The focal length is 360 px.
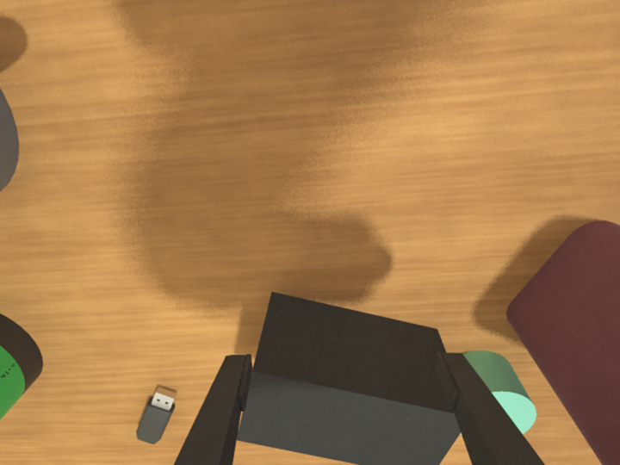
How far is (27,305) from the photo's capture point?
0.203 m

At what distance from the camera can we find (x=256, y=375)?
0.471ft

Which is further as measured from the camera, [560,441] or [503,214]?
[560,441]

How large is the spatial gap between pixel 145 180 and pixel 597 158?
19.4 cm

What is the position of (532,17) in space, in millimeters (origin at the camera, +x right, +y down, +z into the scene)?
(80, -77, 130)

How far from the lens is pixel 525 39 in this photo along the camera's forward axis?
13.3cm

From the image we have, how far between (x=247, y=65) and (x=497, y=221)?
0.127 metres

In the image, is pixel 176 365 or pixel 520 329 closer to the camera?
pixel 520 329

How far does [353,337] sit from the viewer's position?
173 mm

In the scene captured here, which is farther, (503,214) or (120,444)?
(120,444)

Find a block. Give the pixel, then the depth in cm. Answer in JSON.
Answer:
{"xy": [347, 387], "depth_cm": 14.7}

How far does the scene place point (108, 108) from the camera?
0.152 m

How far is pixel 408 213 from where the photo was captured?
0.545 feet

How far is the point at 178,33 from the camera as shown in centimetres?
13.8

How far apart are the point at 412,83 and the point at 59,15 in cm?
13.7

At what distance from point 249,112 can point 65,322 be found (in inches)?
6.40

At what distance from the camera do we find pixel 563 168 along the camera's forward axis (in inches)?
6.04

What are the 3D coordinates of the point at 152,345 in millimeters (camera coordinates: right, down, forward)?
(-91, 66, 212)

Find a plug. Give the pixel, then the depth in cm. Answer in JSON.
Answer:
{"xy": [156, 416], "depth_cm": 22.7}
